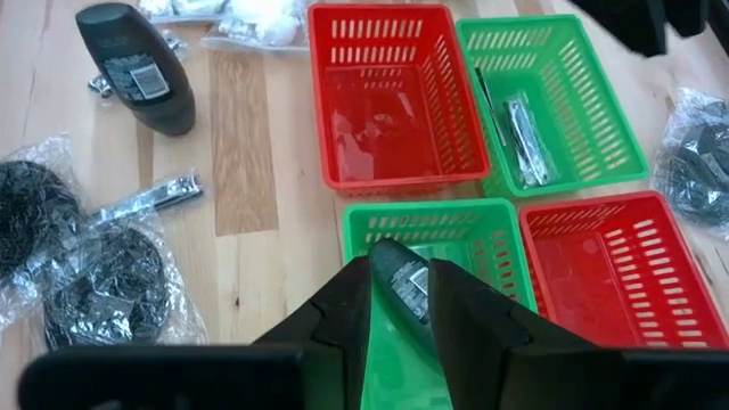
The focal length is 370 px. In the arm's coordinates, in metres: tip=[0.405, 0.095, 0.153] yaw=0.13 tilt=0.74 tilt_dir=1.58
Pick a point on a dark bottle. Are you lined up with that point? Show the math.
Dark bottle: at (398, 279)
Where the gripper would land, going straight down: (355, 317)
Gap right in the picture ~ 0.026 m
Gap up in the picture ~ 0.023 m
Picture right, in the arm's axes = (cos(yaw), sin(yaw)) = (cos(0.13), sin(0.13)) = (0.992, 0.130)
Picture up, in the arm's axes = (-sin(yaw), cos(yaw)) = (-0.130, 0.992)
Move = gap right * picture right + gap up * picture up = 0.026 * (0.992, 0.130) + 0.023 * (-0.130, 0.992) = (0.023, 0.026) m
Target = tip + move = (0.405, 0.095) + (0.023, 0.026) = (0.428, 0.121) m
Length of the move = sqrt(0.023**2 + 0.026**2) = 0.035 m
Lined up (within 0.02 m)? 0.035 >= 0.02, so no
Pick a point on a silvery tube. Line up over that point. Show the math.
Silvery tube: at (524, 123)
Where the gripper would land, going straight down: (355, 317)
Gap right in the picture ~ 0.148 m
Gap up in the picture ~ 0.165 m
Picture right, in the arm's axes = (cos(yaw), sin(yaw)) = (cos(0.13), sin(0.13)) = (0.992, 0.130)
Picture up, in the arm's axes = (-sin(yaw), cos(yaw)) = (-0.130, 0.992)
Move = gap right * picture right + gap up * picture up = 0.148 * (0.992, 0.130) + 0.165 * (-0.130, 0.992) = (0.125, 0.183) m
Target = tip + move = (0.405, 0.095) + (0.125, 0.183) = (0.530, 0.278) m
Length of the move = sqrt(0.125**2 + 0.183**2) = 0.222 m
Already lined up (within 0.02 m)? 0.222 >= 0.02, so no
